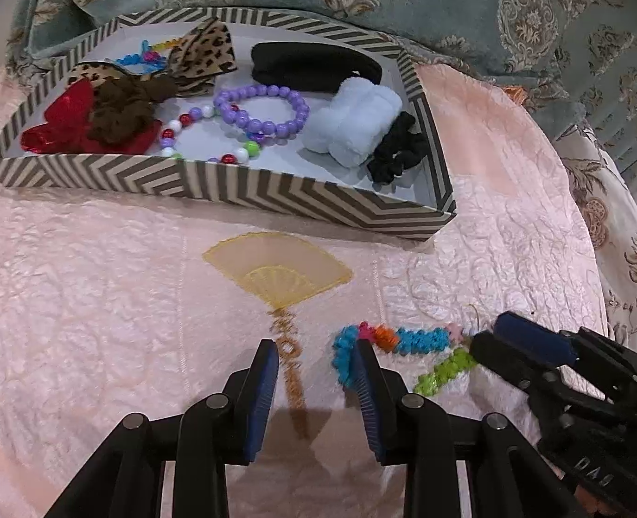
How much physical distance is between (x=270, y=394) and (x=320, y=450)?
0.138 ft

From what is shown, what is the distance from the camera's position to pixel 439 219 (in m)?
0.14

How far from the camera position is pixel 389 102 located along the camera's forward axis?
173mm

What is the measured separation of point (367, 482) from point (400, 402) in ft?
0.22

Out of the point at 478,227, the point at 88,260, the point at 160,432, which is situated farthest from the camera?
the point at 478,227

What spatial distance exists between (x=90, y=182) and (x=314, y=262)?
0.456 feet

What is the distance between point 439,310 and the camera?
0.502 ft

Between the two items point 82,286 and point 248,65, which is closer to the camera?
point 82,286

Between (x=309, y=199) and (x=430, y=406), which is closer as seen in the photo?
(x=430, y=406)

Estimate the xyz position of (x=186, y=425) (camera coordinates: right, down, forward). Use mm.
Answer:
(-36, 45, 62)

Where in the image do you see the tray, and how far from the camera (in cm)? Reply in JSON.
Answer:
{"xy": [223, 186], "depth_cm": 13.1}

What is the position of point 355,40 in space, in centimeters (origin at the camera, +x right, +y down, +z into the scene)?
(3.9, -22.9, 23.2)

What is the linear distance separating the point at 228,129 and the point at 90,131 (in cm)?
9.3

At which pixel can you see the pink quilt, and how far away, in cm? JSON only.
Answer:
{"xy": [84, 311], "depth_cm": 10.3}

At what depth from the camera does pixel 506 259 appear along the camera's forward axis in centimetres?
18.9

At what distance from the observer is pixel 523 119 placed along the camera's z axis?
26.4 cm

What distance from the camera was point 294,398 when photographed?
0.12 metres

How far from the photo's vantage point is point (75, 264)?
0.11 m

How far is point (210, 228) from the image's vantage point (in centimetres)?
14.1

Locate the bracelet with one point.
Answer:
(408, 341)
